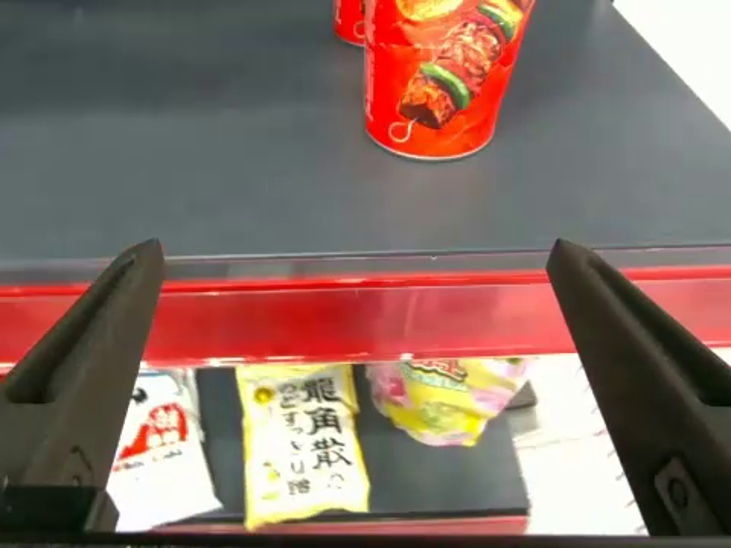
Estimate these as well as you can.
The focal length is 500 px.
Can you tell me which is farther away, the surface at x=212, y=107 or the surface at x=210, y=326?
surface at x=212, y=107
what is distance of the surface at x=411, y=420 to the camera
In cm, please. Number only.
49.9
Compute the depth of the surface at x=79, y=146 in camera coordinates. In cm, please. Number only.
19.2
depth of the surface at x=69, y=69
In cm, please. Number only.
23.6
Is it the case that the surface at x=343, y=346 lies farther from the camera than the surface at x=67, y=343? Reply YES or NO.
YES
